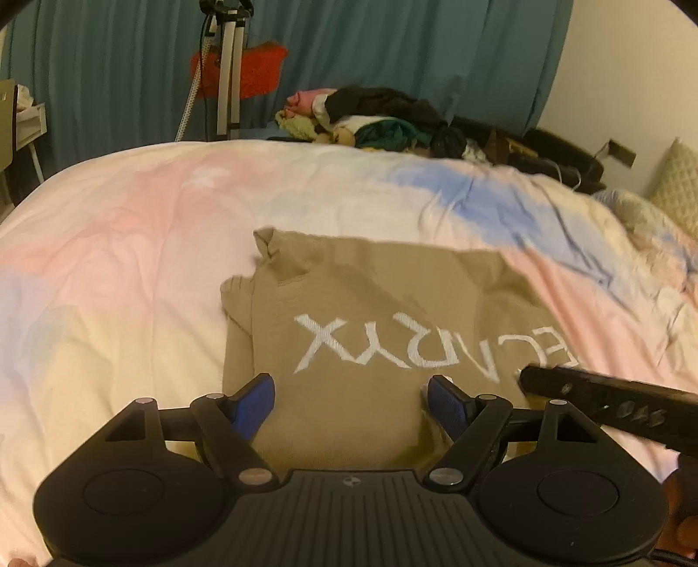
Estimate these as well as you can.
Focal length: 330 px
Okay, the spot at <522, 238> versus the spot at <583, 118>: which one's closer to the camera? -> the spot at <522, 238>
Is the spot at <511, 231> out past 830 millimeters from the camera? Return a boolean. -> false
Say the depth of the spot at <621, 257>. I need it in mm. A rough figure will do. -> roughly 433 millimeters
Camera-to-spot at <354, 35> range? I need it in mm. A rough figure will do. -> roughly 1109 millimeters
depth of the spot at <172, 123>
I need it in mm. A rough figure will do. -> roughly 1153 millimeters
